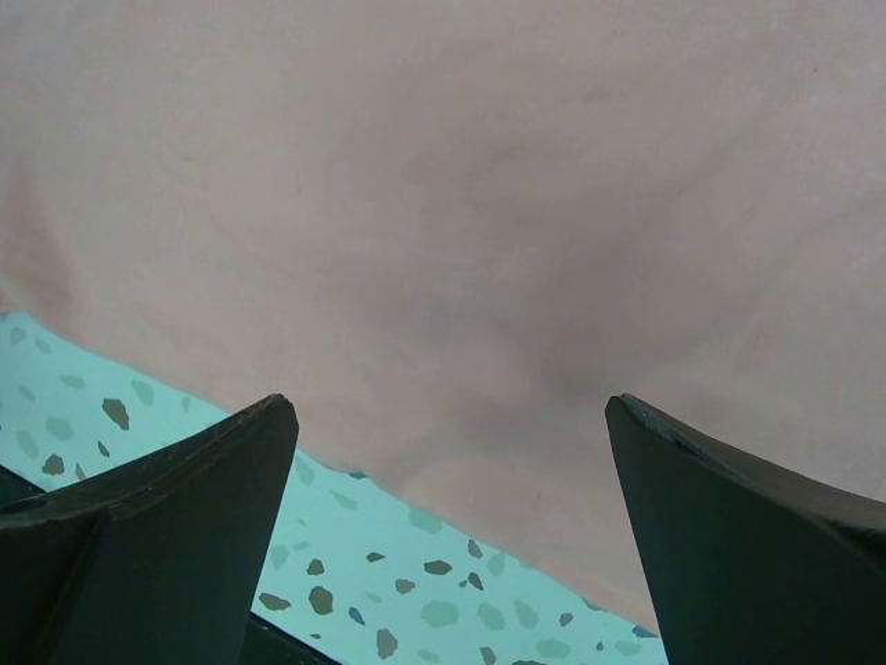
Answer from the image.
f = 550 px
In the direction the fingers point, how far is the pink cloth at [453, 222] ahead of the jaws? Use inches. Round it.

Approximately 3 in.

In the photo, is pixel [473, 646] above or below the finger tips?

Below.

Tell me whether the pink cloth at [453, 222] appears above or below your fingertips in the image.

Above.

